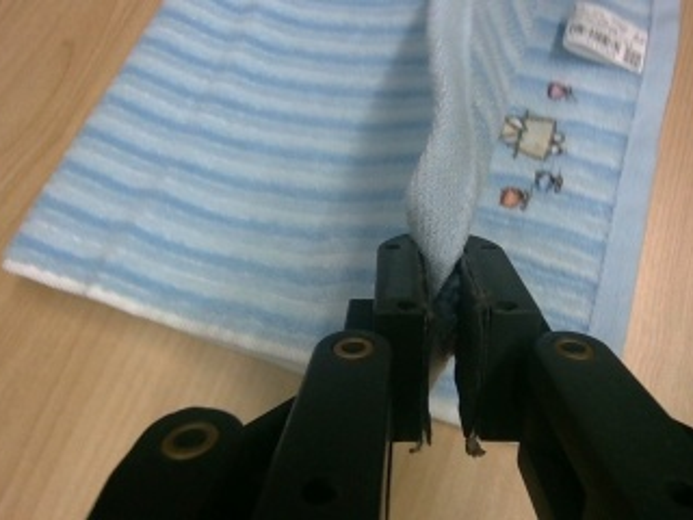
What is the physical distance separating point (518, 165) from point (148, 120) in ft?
0.601

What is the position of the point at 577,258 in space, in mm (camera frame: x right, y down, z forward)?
(97, 0, 190)

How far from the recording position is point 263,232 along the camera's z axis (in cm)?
21.7

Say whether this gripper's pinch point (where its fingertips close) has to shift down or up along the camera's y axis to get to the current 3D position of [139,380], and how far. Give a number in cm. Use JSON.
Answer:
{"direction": "down", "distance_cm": 4.3}

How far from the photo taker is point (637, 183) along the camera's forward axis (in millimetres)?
196

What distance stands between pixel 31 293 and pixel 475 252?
21.1 cm

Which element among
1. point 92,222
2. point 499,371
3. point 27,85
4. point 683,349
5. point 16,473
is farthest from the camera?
point 27,85

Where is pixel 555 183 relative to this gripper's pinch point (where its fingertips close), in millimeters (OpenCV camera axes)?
(73, -42, 90)

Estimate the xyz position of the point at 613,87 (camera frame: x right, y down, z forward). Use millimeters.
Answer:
(128, -82, 212)

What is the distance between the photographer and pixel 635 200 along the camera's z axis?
19.3 centimetres

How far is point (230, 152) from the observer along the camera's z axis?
233 mm

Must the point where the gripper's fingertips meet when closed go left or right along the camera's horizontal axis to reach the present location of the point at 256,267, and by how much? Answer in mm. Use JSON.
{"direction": "left", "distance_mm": 60}

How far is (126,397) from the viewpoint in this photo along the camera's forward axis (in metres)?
0.203

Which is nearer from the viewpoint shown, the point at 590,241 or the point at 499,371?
the point at 499,371

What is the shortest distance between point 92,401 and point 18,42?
20.8 centimetres

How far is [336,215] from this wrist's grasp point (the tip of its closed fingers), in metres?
0.108

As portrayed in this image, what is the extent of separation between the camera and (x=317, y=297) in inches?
8.00

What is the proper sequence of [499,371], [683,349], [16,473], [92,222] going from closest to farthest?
[499,371] → [683,349] → [16,473] → [92,222]

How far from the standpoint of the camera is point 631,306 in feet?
0.590

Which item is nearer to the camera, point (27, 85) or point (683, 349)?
point (683, 349)

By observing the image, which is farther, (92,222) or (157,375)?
(92,222)

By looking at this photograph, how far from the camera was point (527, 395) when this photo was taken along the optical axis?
0.074m

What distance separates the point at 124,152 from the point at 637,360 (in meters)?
0.250

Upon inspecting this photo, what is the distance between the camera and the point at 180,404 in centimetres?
19.8

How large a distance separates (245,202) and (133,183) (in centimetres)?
5.7

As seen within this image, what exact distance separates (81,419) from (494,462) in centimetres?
16.7

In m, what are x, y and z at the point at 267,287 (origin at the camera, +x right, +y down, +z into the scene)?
(-0.034, 0.012, 0.208)
